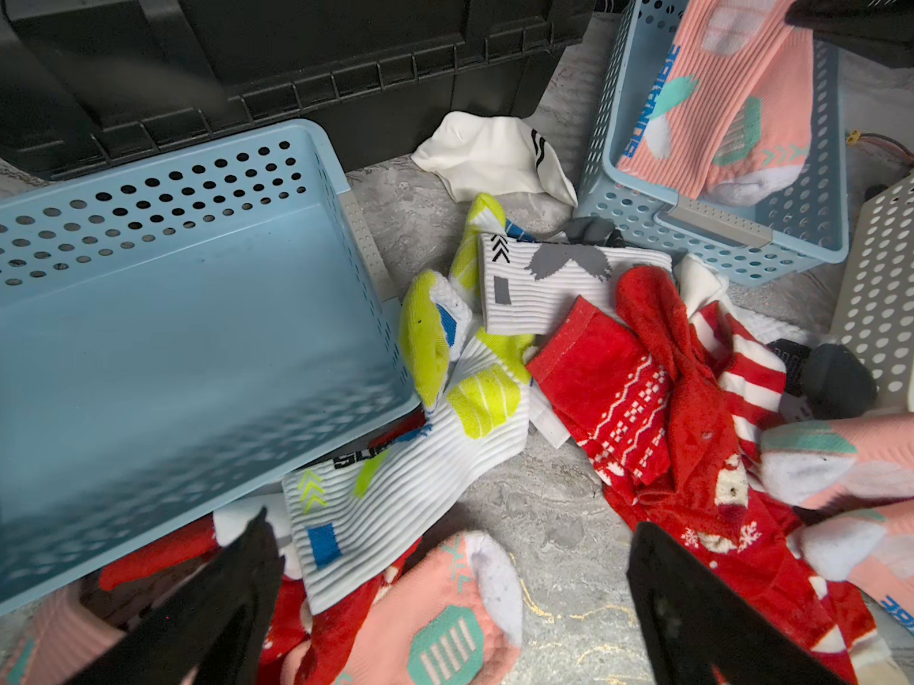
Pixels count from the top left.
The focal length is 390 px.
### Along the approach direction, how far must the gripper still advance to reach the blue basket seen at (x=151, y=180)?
About 21.0 centimetres along the axis.

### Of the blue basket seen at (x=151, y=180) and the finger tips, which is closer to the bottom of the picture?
The finger tips are nearer the bottom of the picture than the blue basket seen at (x=151, y=180).

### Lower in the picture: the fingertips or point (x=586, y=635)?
In the picture, point (x=586, y=635) appears lower than the fingertips.

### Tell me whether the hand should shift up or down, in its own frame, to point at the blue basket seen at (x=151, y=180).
Move up.

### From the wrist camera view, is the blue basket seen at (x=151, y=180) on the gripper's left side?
yes

